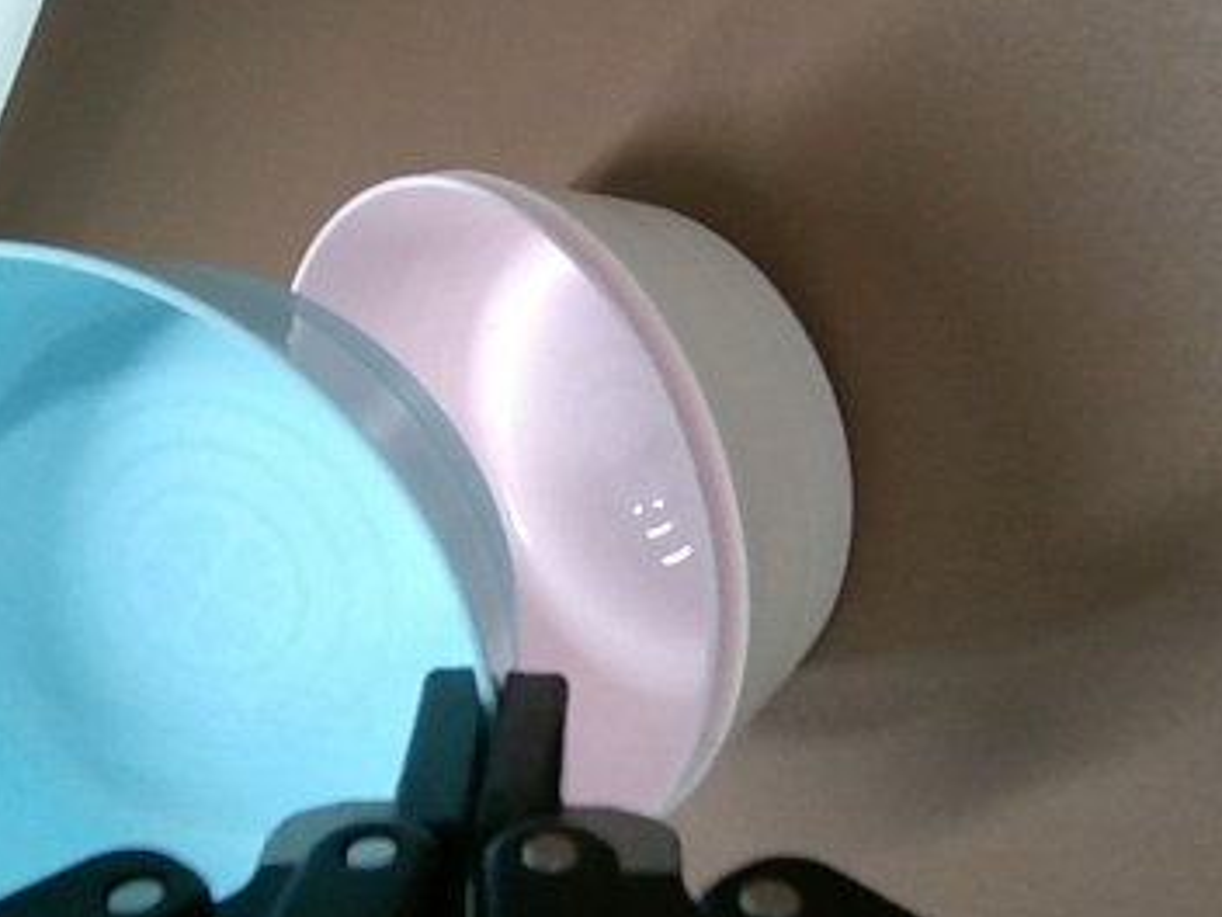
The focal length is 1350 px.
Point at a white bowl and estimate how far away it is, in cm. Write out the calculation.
Pixel: (765, 439)
Opposite edges: (476, 176), (769, 700)
Apparent size = sqrt((769 - 476)^2 + (700 - 176)^2) = 600 px
Physical size ≈ 9.9 cm
Depth = focal length * physical size / apparent size = 1350 * 9.9 / 600 = 22.3 cm
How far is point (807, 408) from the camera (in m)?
0.229
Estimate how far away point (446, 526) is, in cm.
15.3
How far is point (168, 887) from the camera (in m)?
0.111
